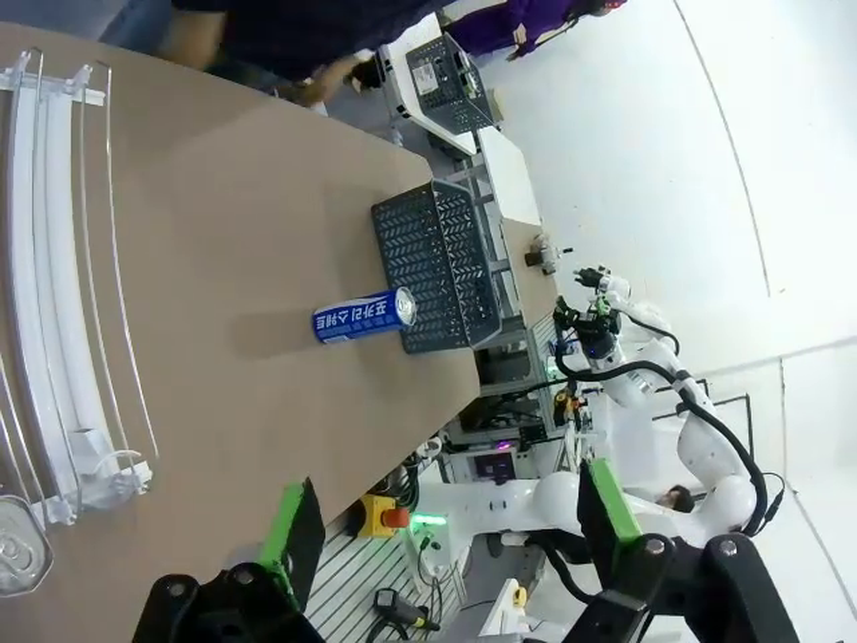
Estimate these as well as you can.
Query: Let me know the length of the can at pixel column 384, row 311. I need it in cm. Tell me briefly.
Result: Probably 14.1cm.
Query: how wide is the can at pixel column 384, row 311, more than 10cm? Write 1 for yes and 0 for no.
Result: 0
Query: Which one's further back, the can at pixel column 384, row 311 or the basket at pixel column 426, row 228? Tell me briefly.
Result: It's the basket.
